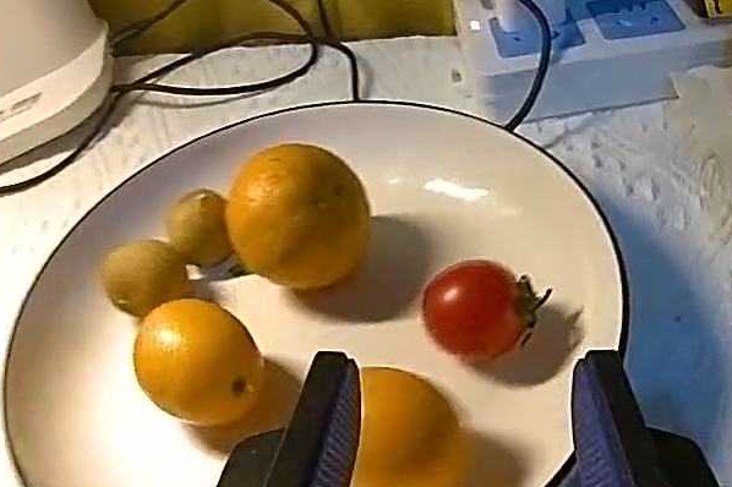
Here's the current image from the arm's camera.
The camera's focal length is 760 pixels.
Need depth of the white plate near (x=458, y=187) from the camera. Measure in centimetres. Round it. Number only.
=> 25
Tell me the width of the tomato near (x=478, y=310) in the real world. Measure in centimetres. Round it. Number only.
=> 3
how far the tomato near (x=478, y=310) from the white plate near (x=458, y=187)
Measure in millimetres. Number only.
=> 64
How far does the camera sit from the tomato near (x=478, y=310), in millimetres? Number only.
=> 189
